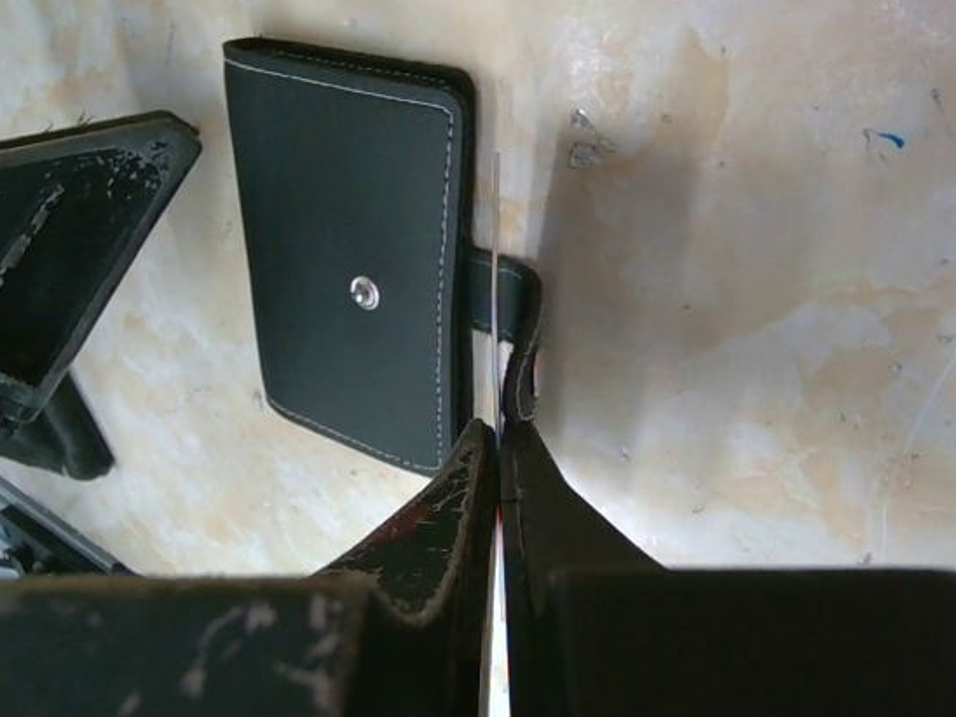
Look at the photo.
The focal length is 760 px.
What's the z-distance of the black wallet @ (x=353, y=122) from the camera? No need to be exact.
I'd say 17 cm.
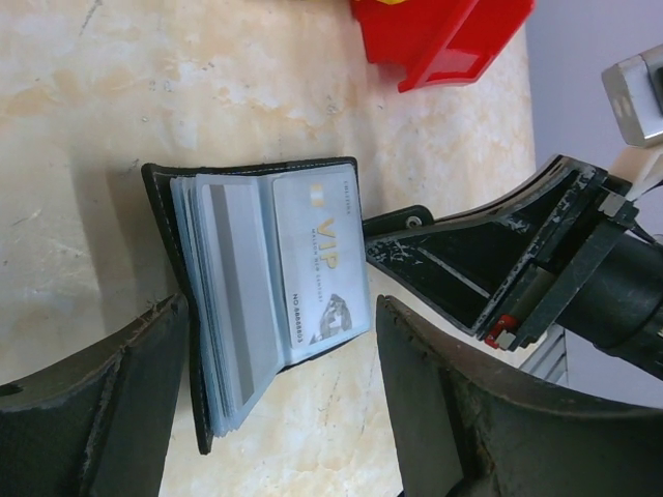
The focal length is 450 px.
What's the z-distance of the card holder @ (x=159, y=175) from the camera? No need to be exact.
I'd say 15 cm.
